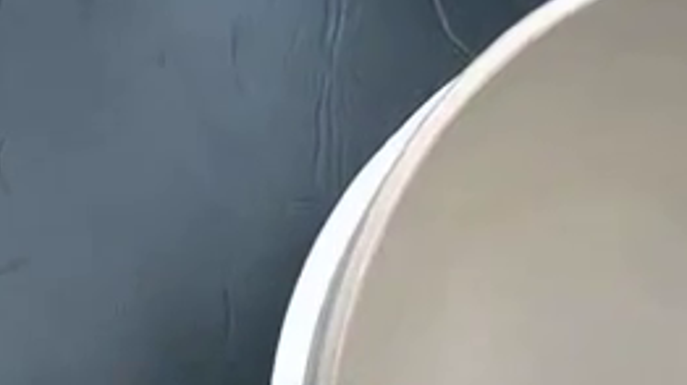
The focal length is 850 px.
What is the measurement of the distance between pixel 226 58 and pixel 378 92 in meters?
0.04

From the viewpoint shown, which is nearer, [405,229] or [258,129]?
[405,229]

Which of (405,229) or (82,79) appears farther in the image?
(82,79)

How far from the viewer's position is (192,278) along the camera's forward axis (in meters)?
0.23

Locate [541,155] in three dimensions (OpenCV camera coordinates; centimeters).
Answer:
(3.2, -0.6, 14.7)

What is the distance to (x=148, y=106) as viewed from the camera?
232 millimetres

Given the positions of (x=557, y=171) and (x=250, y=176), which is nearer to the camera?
(x=557, y=171)

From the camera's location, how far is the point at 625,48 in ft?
0.46

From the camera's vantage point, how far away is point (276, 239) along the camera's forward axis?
0.23 m

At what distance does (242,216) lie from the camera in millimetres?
231

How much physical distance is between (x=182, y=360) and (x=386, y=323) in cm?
10.0

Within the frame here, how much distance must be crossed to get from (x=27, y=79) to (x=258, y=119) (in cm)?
6.4

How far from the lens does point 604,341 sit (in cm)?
15.9

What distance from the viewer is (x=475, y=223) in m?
0.15

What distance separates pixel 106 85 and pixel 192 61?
0.03 m

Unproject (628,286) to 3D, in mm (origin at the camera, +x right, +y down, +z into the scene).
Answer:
(51, 18, 160)

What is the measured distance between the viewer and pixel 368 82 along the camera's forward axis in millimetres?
245

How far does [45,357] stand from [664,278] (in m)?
0.15

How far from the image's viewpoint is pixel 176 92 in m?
0.23

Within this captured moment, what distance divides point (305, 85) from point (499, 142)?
0.11 metres

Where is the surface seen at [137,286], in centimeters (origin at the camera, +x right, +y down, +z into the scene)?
(-5.6, 2.5, 22.3)
